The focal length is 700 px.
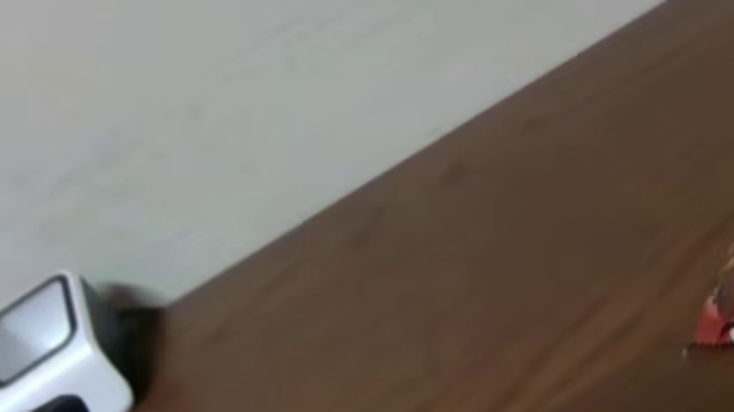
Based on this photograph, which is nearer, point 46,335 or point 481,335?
point 481,335

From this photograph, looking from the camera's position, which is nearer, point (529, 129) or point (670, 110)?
point (670, 110)

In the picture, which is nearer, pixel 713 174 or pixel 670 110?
pixel 713 174

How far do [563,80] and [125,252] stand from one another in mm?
407

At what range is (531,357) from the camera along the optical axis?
35.1 cm

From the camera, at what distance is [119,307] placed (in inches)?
25.34

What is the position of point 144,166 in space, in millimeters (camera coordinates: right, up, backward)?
(-182, 33, -597)

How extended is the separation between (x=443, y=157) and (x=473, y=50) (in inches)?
3.87

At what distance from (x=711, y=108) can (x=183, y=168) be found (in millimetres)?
415

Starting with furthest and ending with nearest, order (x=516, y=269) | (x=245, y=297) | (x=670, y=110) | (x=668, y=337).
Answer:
(x=245, y=297) > (x=670, y=110) > (x=516, y=269) > (x=668, y=337)

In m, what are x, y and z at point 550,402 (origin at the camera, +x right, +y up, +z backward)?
(0.087, -0.093, -0.322)

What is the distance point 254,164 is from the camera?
61.1cm

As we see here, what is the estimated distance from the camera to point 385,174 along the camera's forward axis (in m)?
0.63

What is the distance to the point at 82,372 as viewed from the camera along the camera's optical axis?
0.50 meters

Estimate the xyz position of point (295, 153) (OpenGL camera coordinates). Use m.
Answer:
(-0.060, 0.046, -0.612)

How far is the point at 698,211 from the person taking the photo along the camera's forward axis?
0.37 metres

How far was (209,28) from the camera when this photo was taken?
56.3 cm

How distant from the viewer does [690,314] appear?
1.035 ft

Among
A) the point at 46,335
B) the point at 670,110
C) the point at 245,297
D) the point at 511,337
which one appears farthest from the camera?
the point at 245,297

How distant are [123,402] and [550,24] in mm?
457

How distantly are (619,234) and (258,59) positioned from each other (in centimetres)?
32.8

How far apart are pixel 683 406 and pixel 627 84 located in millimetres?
310

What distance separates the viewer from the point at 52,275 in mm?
579
